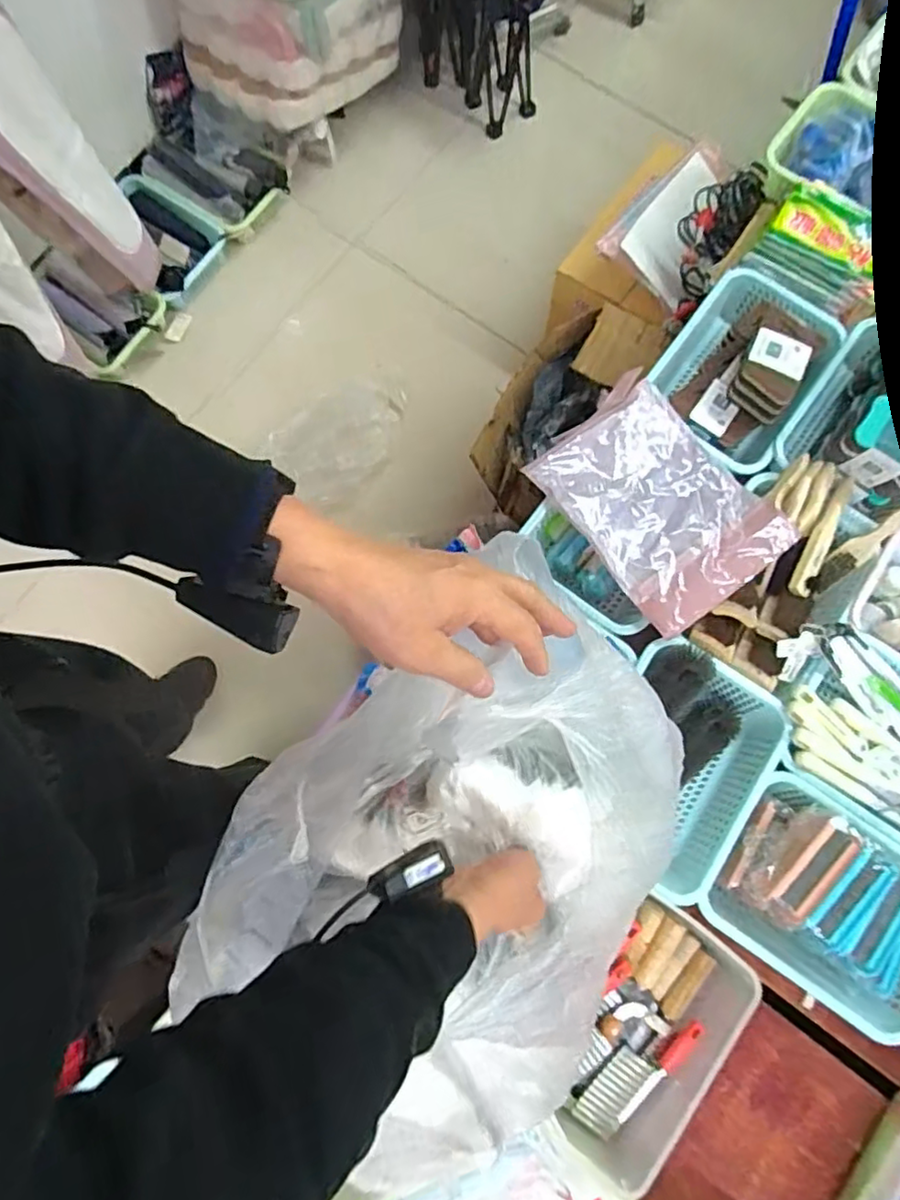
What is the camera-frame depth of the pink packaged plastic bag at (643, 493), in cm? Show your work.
Opposite edges: (583, 422), (734, 593)
Physical size across the line of sight ≈ 33.6 cm
Size in pixels = √((734 − 583)² + (593 − 422)²) = 228 px
Focal length ≈ 630 px
Distance = focal length × physical size / size in pixels = 630 × 33.6 / 228 = 92.8 cm
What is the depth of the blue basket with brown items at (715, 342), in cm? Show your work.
Opposite edges: (815, 306), (714, 459)
Physical size across the line of sight ≈ 28.5 cm
Size in pixels = √((815 − 714)² + (459 − 306)²) = 183 px
Distance = focal length × physical size / size in pixels = 630 × 28.5 / 183 = 98.1 cm
